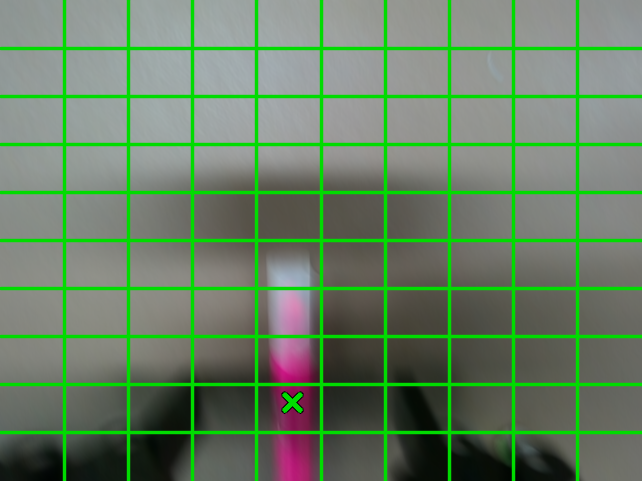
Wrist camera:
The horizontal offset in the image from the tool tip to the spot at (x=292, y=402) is 0.2 centimeters to the left.
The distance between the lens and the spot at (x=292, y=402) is 14.8 centimeters.
